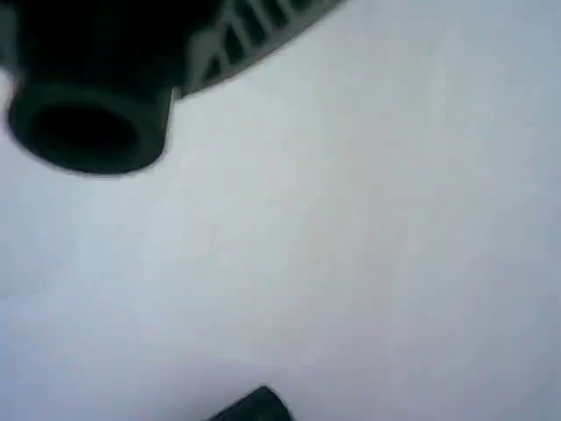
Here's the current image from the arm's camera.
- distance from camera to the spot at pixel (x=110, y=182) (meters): 0.251
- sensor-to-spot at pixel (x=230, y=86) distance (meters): 0.235
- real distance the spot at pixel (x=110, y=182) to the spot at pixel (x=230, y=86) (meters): 0.097
